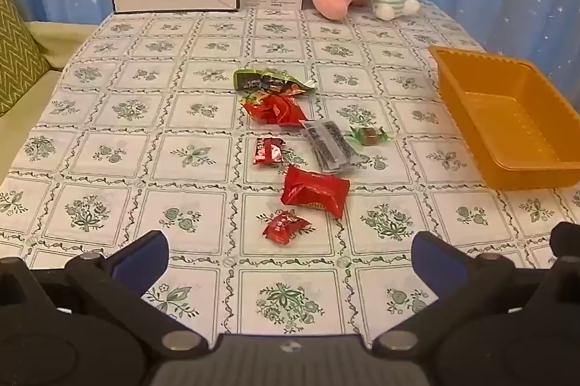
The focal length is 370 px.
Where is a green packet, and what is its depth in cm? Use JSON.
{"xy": [271, 79], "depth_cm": 49.2}
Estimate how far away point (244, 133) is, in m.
0.444
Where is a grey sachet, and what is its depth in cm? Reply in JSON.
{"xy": [329, 146], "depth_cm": 40.6}
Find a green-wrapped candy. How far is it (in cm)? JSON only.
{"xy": [368, 134], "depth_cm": 44.2}
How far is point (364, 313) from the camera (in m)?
0.283
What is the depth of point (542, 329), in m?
0.053
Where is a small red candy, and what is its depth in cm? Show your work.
Position in the image: (285, 226)
Opposite edges: (268, 239), (299, 217)
Size in the image = sqrt((299 - 268)^2 + (239 - 217)^2) = 38 px
Real size: about 3.5 cm
Distance from the camera = focal length * real size / size in the image = 370 * 3.5 / 38 = 34.1 cm
